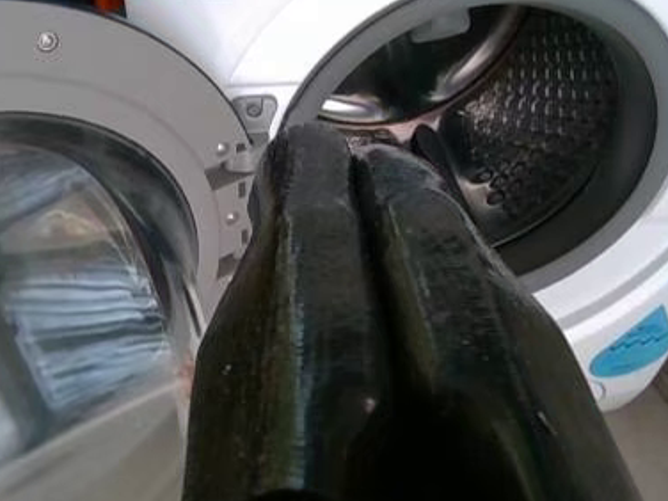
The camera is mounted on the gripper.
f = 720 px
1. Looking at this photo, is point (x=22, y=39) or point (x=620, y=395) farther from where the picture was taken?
point (x=620, y=395)
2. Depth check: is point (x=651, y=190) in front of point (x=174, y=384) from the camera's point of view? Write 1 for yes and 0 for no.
0
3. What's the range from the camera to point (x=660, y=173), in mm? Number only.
649
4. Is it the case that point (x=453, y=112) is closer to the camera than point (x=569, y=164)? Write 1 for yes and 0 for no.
0
